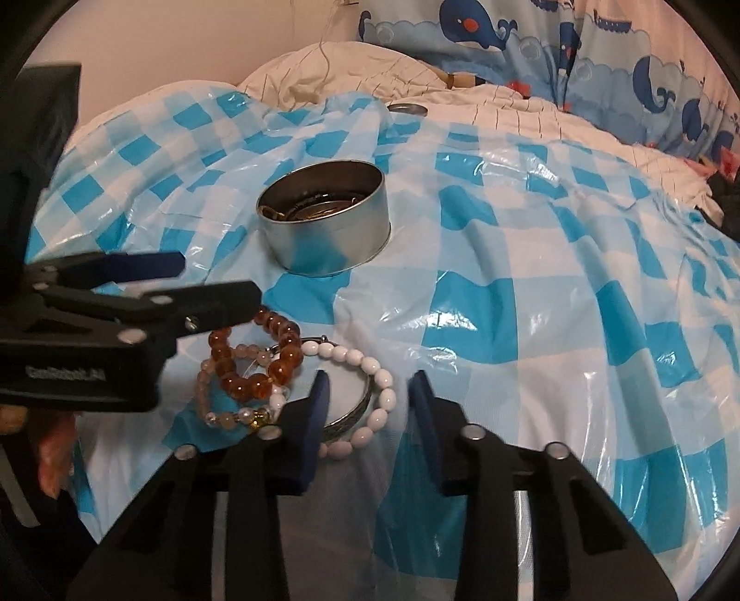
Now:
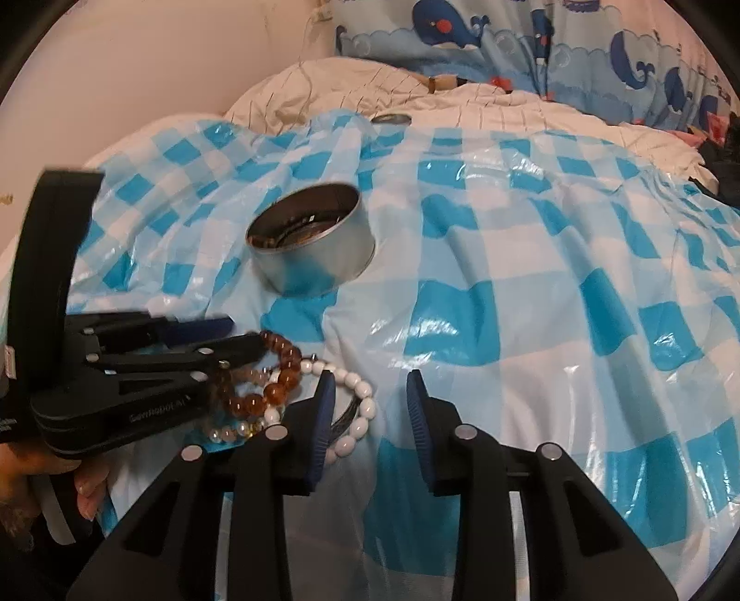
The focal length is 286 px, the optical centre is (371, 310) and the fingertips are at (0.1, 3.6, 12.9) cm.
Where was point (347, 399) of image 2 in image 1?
[362, 387]
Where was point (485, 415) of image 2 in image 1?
[502, 414]
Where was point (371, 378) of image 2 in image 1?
[389, 367]
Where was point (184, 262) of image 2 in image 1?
[184, 228]
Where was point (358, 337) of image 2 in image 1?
[373, 322]
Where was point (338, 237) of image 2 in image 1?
[353, 217]
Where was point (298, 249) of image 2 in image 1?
[310, 225]
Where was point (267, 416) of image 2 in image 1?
[272, 401]
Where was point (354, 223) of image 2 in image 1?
[372, 205]
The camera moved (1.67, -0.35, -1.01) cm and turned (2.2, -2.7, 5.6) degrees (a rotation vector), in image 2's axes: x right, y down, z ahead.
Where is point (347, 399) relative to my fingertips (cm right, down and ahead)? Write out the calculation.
Match in image 1: (362, 387)
Lens distortion: small
Corrected for the turn = (362, 387) rotated by (-2.2, 2.7, -5.6) degrees = (384, 399)
Shift in x = 384 - 347 = 37 px
Pixels from centre = 384 - 371 = 13 px
Depth = (focal length * move right - pixels from centre * move ahead) / shift = (286 * 1.67 - 13 * (-1.01)) / 37 = (477.62 - (-13.13)) / 37 = 490.75 / 37 = 13.3 cm
Right of the camera: about -1.2 cm
Down from the camera: about 4.3 cm
From the fingertips = (right, down, depth) - fingertips = (-1.2, 4.3, 13.3) - (0.1, 3.6, 12.9) = (-1.3, 0.7, 0.4) cm
Is that point where the fingertips would close? yes
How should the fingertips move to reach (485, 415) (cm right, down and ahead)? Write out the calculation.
Match in image 1: (502, 414)
Lens distortion: too large to triangulate
Estimated depth: about 12.0 cm
Right of the camera: about 5.4 cm
Down from the camera: about 4.9 cm
From the fingertips = (right, down, depth) - fingertips = (5.4, 4.9, 12.0) - (0.1, 3.6, 12.9) = (5.3, 1.3, -0.9) cm
Is that point where the fingertips would close? no
